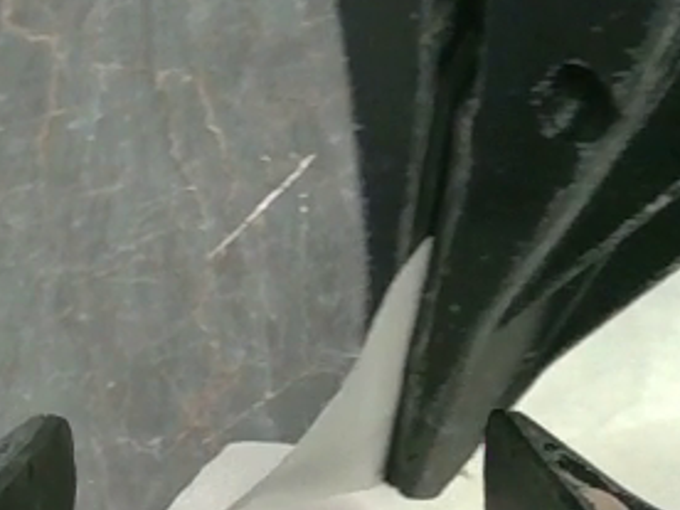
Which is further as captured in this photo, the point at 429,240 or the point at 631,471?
the point at 631,471

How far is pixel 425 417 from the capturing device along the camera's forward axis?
0.145 m

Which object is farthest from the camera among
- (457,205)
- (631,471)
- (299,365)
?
(299,365)

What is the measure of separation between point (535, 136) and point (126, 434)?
15.79 inches

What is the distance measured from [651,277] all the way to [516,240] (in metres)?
0.044

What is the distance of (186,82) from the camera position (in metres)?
0.547

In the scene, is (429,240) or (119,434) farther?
(119,434)

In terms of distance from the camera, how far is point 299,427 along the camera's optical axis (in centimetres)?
46.1

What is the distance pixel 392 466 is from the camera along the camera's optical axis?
0.508 feet

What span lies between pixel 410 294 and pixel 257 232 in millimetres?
369

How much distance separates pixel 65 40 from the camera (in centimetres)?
58.1

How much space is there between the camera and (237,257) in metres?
0.501

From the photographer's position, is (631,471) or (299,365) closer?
(631,471)

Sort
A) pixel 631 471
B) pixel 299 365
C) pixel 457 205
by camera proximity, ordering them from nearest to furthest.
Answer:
pixel 457 205
pixel 631 471
pixel 299 365

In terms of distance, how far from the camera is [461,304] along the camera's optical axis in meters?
0.131

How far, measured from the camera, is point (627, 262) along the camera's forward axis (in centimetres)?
15.5

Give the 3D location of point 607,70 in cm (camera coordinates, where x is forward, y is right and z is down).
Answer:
(10.0, 2.4, -1.7)

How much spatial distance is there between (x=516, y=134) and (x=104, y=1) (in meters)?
0.509

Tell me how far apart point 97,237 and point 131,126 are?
62mm

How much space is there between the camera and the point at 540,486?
0.114 meters

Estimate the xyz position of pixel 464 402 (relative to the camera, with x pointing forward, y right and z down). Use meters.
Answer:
(0.145, 0.017, 0.020)

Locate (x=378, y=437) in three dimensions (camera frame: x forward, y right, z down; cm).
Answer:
(15.2, 0.5, 2.6)
